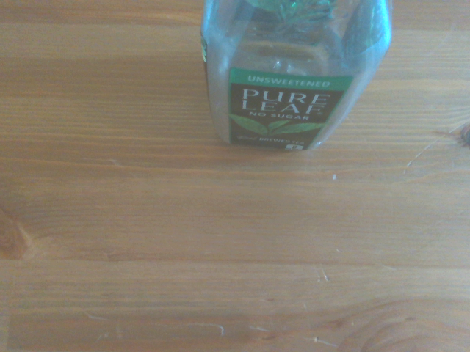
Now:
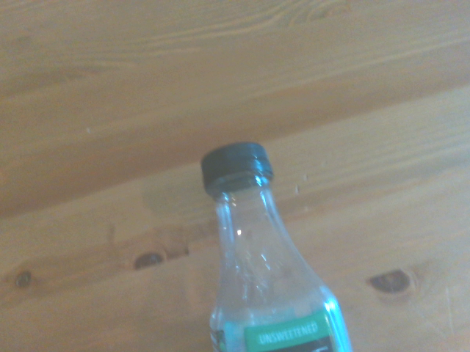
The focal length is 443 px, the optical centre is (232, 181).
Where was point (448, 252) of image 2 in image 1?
out of view
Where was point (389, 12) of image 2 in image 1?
out of view
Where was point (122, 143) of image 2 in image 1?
out of view
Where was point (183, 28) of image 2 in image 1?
out of view
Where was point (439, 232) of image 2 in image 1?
out of view
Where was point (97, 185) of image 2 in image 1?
out of view
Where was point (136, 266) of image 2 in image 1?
out of view
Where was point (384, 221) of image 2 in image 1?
out of view
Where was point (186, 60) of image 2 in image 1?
out of view
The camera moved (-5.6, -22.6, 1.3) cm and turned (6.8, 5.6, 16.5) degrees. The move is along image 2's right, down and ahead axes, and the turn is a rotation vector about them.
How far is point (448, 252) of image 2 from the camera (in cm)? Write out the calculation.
Same point in image 1: out of view, so can't triangulate
Depth: about 29.7 cm
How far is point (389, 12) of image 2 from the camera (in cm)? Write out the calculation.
Same point in image 1: out of view, so can't triangulate
Depth: about 35.1 cm
